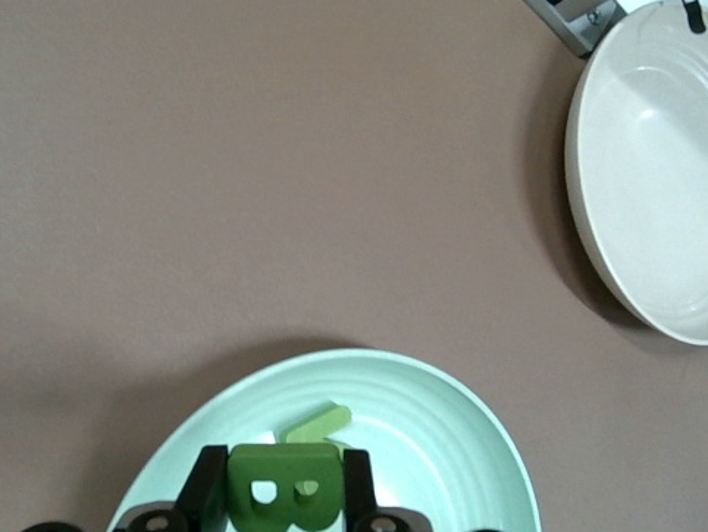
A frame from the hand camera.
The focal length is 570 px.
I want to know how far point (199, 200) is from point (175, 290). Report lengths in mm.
The 3D distance between point (199, 200) and point (175, 290) comes to 39mm.
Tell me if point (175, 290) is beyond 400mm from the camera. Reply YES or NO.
NO.
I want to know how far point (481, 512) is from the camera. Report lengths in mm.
Measured from the camera, point (481, 512) is 269mm away.
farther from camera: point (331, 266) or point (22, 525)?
Comparing point (22, 525) and point (331, 266), the more distant object is point (331, 266).
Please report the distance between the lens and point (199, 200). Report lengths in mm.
From the lens, point (199, 200) is about 235mm away.
